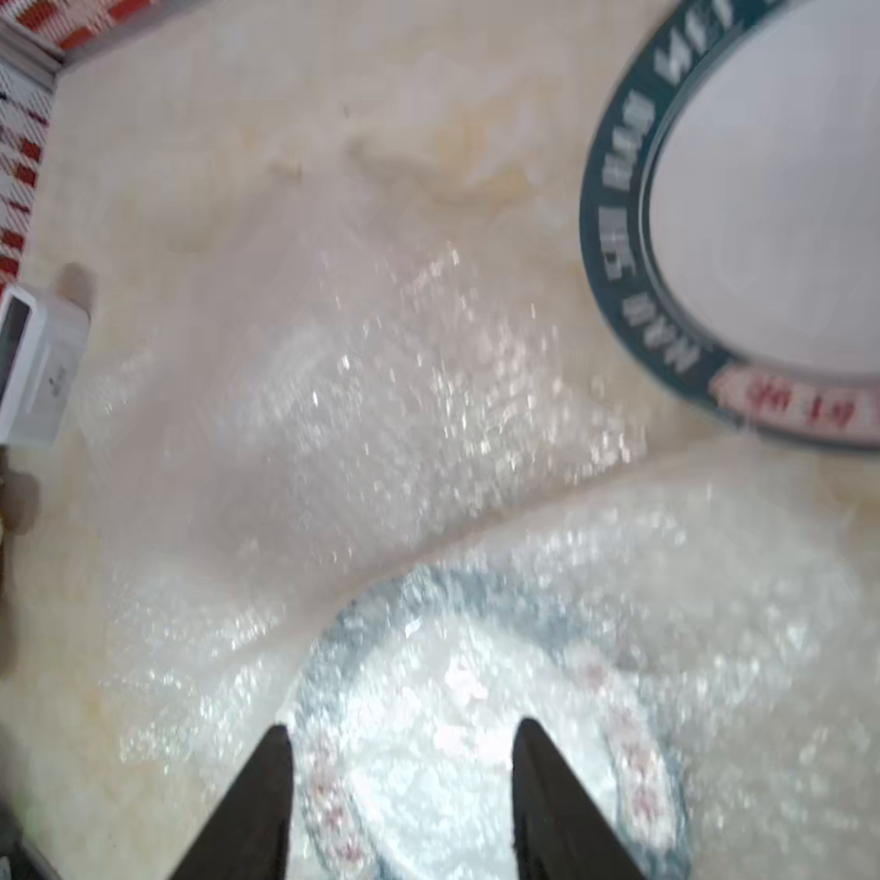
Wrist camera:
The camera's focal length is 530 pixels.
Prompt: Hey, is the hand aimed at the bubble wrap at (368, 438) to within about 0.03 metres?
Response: no

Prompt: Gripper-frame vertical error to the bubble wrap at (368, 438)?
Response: down: 0.039 metres

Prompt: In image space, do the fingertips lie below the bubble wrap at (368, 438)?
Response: yes

